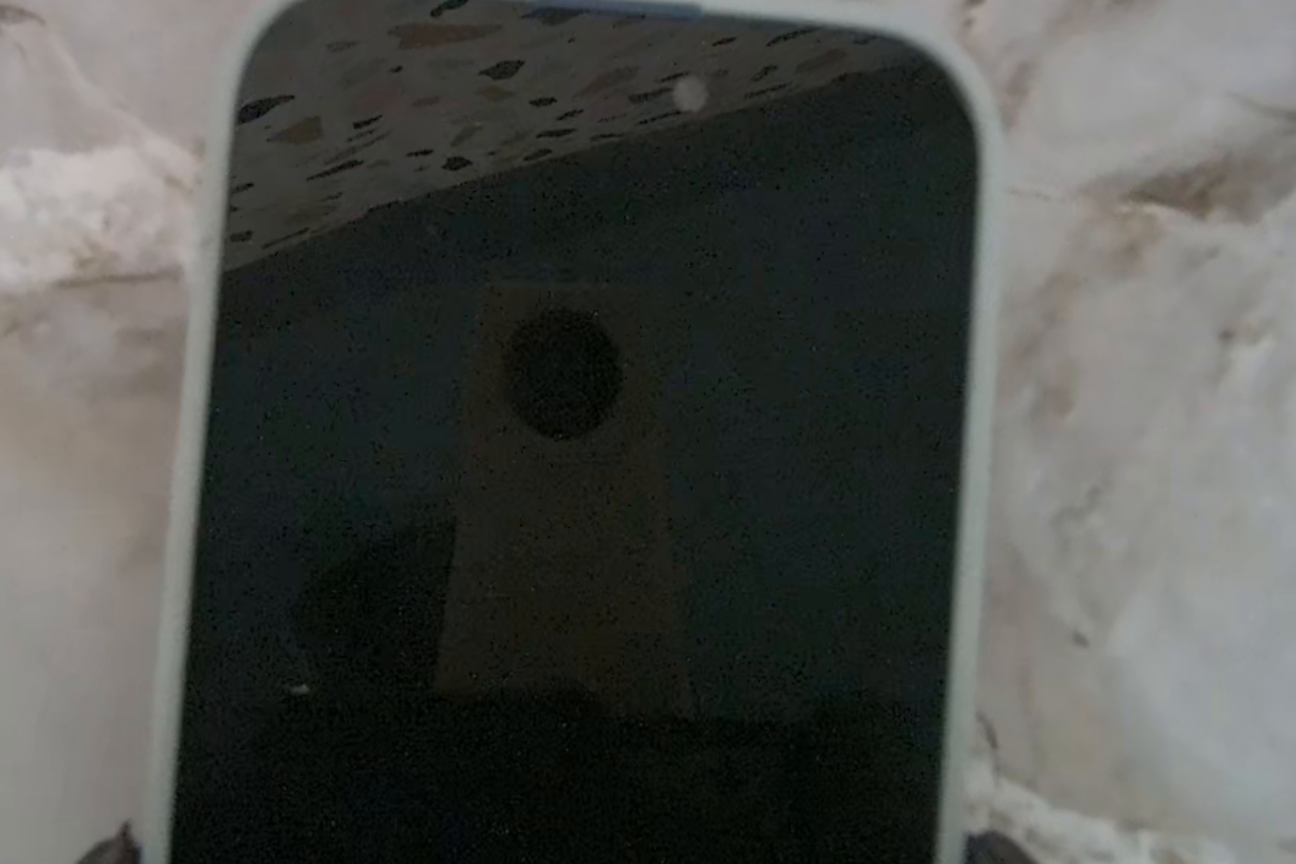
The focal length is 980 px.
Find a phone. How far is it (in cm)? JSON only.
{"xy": [553, 828], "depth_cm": 9.0}
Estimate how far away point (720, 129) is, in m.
0.094
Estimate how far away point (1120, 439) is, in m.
0.101
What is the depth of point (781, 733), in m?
0.091
